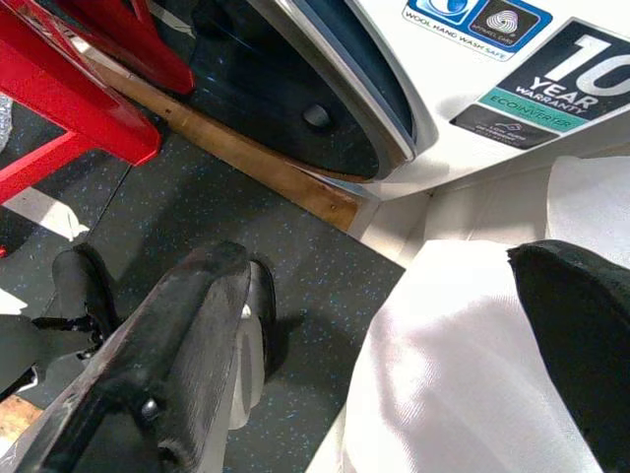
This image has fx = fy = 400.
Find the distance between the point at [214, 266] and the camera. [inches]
3 in
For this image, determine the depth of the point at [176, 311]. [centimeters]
6 cm
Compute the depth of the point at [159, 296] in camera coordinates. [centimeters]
7 cm
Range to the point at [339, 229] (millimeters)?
688 mm
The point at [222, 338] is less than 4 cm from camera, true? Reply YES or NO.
NO
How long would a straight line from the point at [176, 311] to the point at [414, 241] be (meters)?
0.71 m
